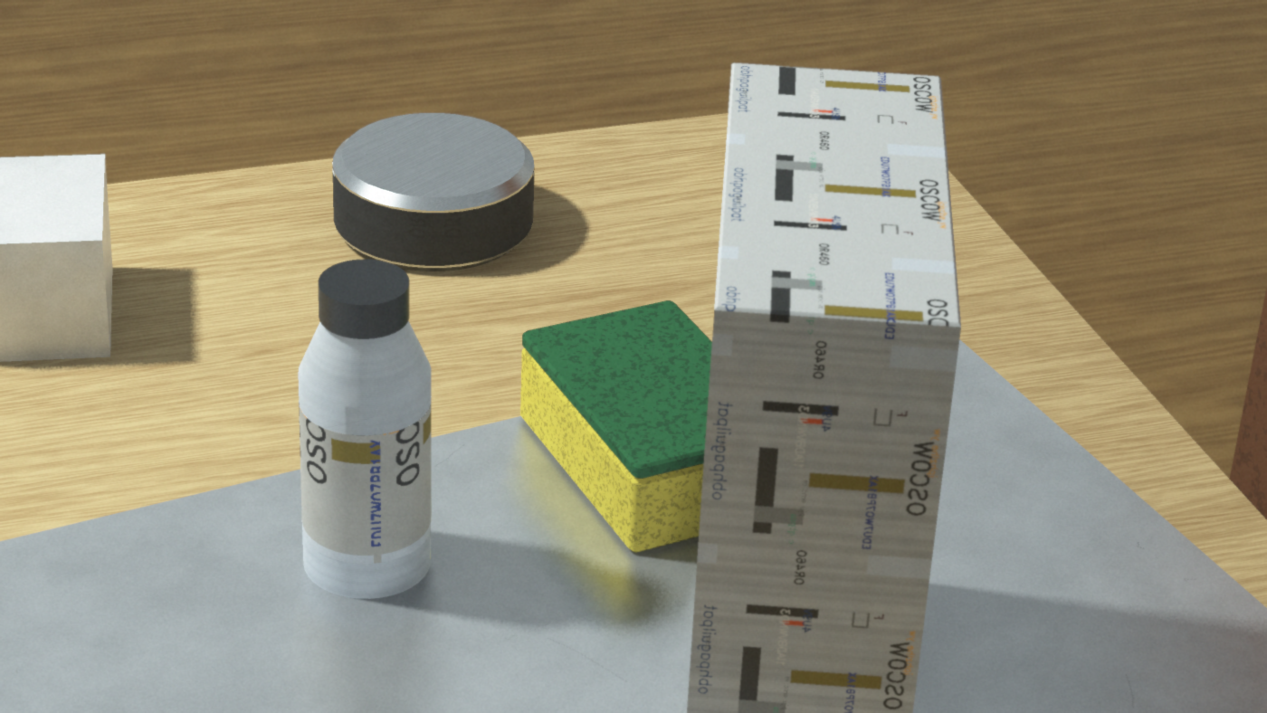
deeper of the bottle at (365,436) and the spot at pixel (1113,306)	spot at pixel (1113,306)
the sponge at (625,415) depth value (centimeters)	95
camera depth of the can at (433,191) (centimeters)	110
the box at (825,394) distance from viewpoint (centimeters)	72
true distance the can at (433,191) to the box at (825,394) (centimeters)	41
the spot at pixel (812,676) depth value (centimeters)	77
